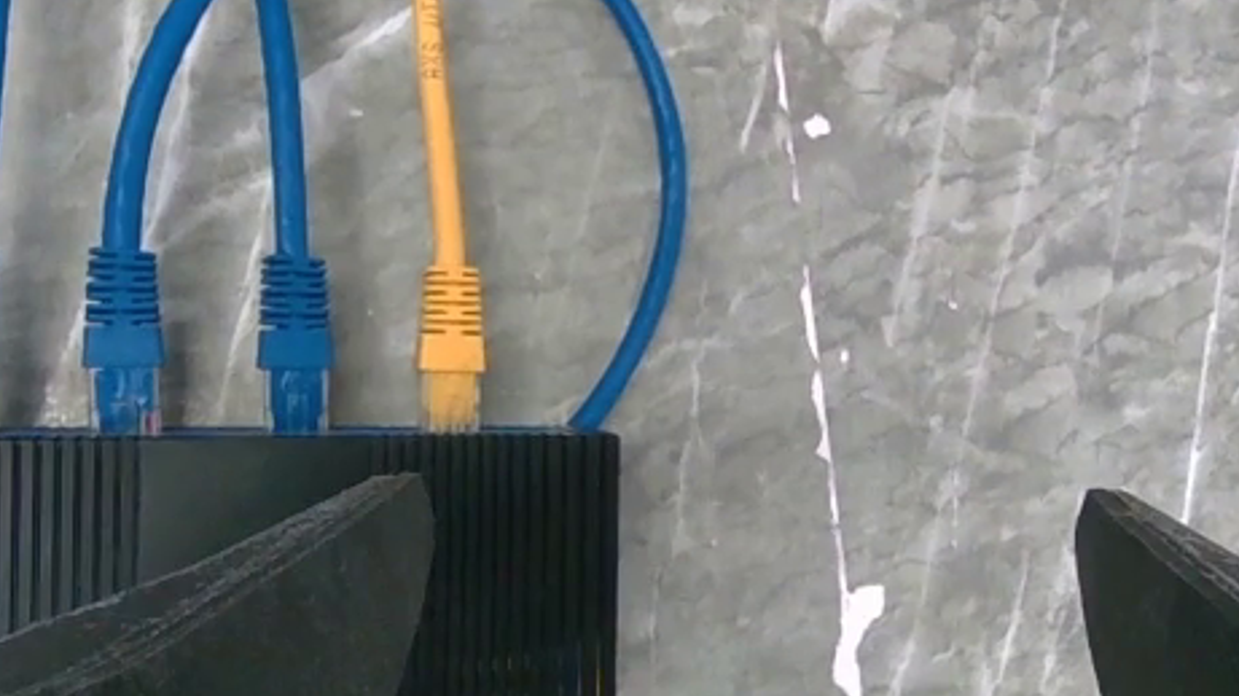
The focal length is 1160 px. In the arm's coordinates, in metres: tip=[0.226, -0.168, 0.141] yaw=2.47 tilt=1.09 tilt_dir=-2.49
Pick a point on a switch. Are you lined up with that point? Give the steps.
Switch: pixel (495, 584)
Spot straight below the gripper: (561, 524)
Error right in the picture ≈ -0.012 m
Error up in the picture ≈ -0.012 m
Picture right, in the arm's axes = (cos(yaw), sin(yaw)) = (cos(2.47), sin(2.47)) = (-0.783, 0.622)
Picture up, in the arm's axes = (-sin(yaw), cos(yaw)) = (-0.622, -0.783)
Move = error right × picture right + error up × picture up = -0.012 × (-0.783, 0.622) + (-0.012) × (-0.622, -0.783) = (0.017, 0.002) m
Goal = tip + move = (0.226, -0.168) + (0.017, 0.002) = (0.243, -0.166) m
Length of the move = √(0.017² + 0.002²) = 0.017 m
Lined up (within 0.02 m)? 0.017 < 0.02, so yes
